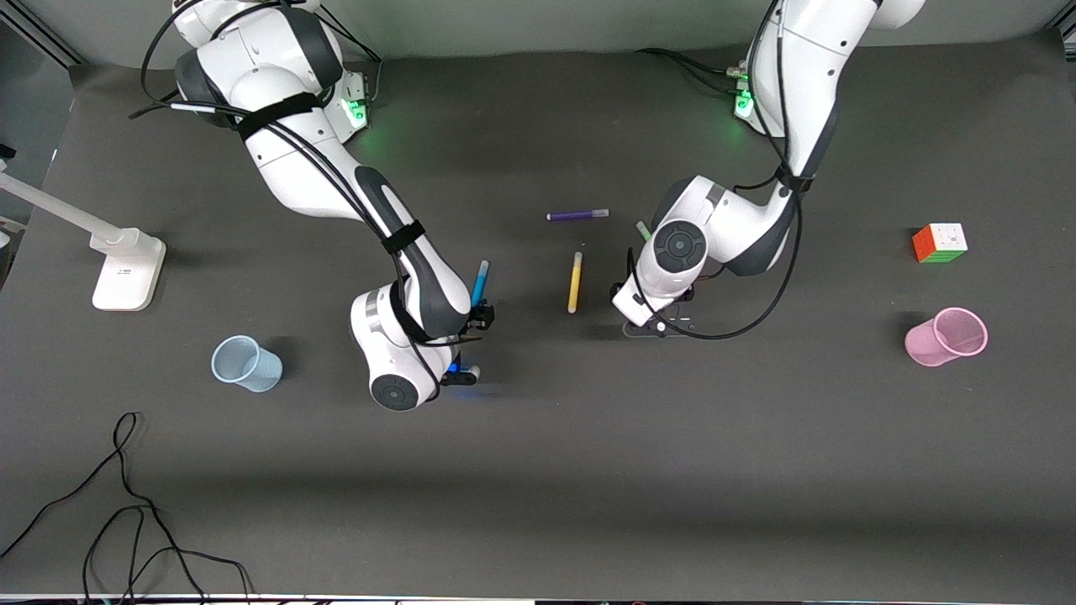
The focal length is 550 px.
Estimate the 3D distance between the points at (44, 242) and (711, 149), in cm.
149.5
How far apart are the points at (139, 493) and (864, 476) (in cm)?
131.6
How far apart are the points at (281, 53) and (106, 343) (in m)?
0.801
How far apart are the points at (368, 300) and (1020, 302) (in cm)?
121.0
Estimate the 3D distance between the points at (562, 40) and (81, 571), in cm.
144.7
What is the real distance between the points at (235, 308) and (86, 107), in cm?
72.3
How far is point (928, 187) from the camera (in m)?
1.164
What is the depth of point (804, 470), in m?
0.978
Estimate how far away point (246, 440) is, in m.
1.037
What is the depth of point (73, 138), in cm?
132.0
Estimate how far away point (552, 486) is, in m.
0.989
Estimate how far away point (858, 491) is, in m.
0.961
